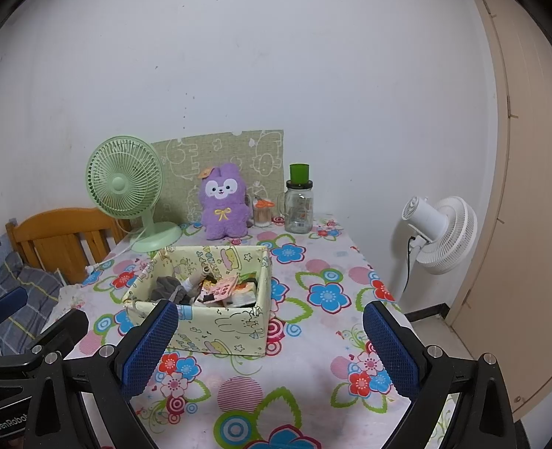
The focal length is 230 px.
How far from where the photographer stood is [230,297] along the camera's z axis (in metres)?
0.32

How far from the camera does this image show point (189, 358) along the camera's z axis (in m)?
0.27

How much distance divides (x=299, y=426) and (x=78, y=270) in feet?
3.51

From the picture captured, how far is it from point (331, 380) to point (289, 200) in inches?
18.04

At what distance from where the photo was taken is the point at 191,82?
55.7 cm

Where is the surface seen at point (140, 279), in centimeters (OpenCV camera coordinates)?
(-20.6, 8.0, 29.4)

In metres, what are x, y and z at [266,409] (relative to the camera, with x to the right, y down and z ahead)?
(-0.010, 0.219, 0.204)

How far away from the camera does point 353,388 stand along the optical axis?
0.730ft

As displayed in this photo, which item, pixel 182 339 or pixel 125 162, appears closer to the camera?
pixel 182 339

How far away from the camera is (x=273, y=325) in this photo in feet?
1.10

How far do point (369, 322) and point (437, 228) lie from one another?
0.70 m

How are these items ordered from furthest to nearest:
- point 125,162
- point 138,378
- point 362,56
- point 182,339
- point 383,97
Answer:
point 383,97, point 362,56, point 125,162, point 182,339, point 138,378

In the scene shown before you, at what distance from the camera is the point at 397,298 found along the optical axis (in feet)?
3.22

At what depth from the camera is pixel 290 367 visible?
0.865ft

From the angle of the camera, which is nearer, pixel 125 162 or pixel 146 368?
pixel 146 368

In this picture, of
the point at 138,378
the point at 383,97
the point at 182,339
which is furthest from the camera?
the point at 383,97

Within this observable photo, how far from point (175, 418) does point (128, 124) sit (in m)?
0.78

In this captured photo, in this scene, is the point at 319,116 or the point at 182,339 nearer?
the point at 182,339

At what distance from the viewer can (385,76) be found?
0.59 m

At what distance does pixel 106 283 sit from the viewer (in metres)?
0.42

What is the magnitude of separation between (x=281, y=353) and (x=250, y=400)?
3.41 inches

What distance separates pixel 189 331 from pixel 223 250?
156 millimetres

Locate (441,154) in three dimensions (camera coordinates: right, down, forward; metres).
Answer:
(0.669, -0.292, 0.711)
